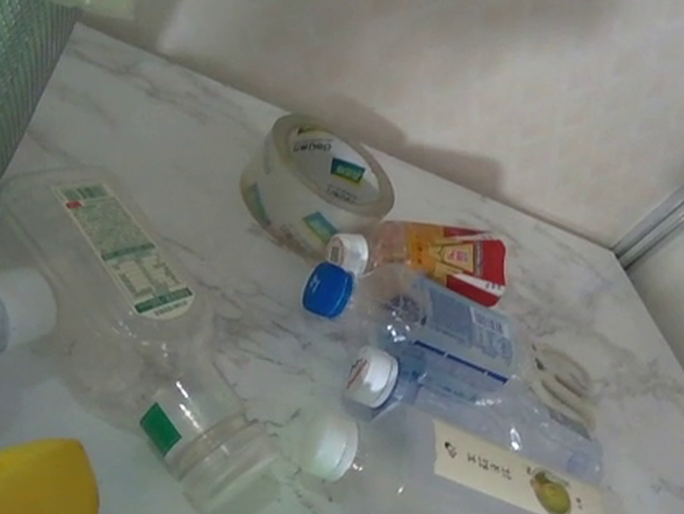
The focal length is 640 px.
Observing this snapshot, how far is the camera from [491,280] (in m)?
0.460

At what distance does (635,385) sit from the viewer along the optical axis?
0.611 meters

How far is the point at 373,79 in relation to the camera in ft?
1.908

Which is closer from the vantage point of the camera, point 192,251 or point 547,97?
point 192,251

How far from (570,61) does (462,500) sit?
0.460 m

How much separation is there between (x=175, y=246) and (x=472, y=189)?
410mm

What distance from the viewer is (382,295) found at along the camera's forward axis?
0.398m

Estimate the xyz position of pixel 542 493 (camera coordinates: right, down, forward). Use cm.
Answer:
(10.8, 12.7, 33.1)

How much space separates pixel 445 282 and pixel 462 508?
0.574 ft

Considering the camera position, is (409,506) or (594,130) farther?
(594,130)

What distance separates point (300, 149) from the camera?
48.8cm

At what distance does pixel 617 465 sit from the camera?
49.8cm

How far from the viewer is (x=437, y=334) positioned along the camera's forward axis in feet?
1.273

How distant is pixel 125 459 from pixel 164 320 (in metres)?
0.066

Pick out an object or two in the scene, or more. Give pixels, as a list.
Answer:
- tape roll [319,182]

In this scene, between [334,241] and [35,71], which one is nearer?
[35,71]

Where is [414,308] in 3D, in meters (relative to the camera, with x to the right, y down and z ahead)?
(0.045, 0.032, 0.391)

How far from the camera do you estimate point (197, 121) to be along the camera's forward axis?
49.0 cm
